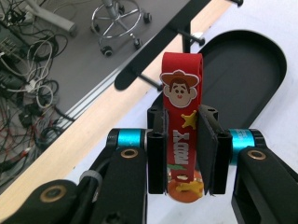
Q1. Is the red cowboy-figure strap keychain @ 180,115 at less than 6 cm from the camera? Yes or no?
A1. No

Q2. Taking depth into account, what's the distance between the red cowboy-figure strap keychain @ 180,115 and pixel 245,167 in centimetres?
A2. 4.2

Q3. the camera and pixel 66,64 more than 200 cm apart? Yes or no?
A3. No

